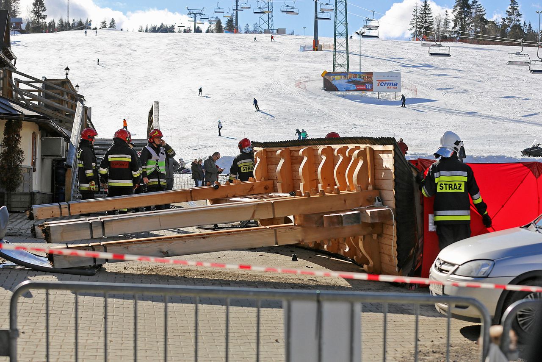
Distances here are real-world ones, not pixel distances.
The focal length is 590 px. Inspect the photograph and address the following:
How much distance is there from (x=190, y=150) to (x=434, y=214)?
3332 centimetres

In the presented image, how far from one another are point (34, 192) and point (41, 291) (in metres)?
10.3

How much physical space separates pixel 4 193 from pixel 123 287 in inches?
516

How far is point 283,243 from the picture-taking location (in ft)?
24.6

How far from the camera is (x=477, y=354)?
4941 millimetres

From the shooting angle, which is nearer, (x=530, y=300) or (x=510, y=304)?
(x=530, y=300)

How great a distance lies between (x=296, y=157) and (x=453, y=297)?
7469mm

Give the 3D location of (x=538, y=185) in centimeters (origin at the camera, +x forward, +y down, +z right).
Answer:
(875, 7, 397)

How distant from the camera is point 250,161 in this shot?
13.3 metres

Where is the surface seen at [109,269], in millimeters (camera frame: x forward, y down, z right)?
(7699, 1158, -2108)

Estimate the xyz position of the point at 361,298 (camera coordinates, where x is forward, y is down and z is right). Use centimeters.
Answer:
(336, 67, 52)

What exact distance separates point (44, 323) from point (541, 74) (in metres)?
79.8

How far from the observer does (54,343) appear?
4832mm

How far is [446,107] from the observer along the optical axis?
5803 centimetres

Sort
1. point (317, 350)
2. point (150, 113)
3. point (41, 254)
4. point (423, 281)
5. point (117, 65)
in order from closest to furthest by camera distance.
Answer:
point (317, 350) < point (423, 281) < point (41, 254) < point (150, 113) < point (117, 65)

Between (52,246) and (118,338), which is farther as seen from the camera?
(52,246)

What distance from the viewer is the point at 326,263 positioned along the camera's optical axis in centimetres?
928

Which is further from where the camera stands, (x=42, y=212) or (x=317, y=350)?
(x=42, y=212)

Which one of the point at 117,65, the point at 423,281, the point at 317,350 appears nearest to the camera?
the point at 317,350

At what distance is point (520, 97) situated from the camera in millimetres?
62531

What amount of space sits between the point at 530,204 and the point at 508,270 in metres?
3.80

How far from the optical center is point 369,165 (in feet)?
26.4

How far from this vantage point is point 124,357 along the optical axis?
4629mm
